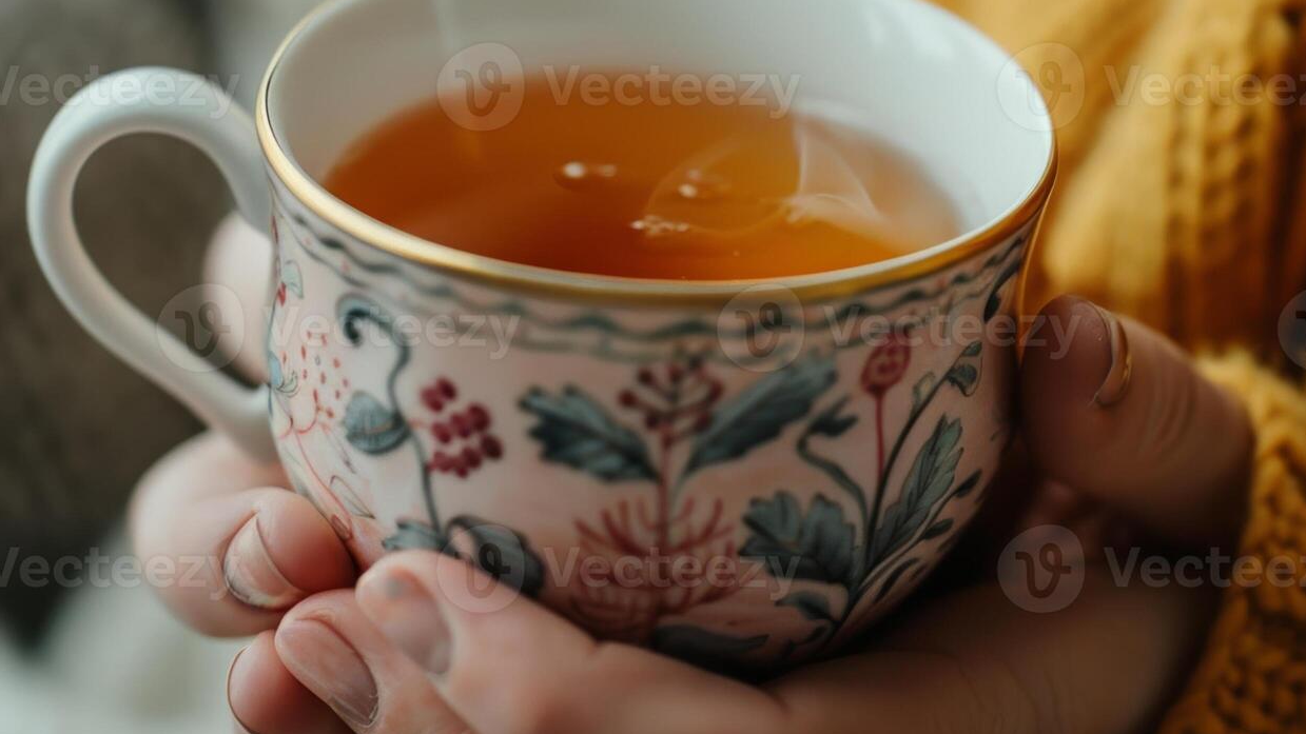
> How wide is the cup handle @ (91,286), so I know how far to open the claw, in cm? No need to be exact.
It measures about 3 cm.
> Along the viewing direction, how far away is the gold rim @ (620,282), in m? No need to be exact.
0.17 m, roughly.
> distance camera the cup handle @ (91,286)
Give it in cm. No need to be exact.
Estimated at 21 cm.
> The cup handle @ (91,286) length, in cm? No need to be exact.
Around 5 cm long.
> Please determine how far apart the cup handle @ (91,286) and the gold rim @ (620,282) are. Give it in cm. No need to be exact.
approx 9 cm
